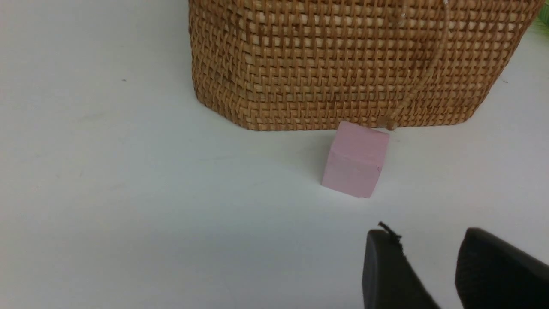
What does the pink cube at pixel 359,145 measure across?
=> Around 3.4 cm, I'd say.
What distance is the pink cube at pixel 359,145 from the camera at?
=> Roughly 25.2 cm.
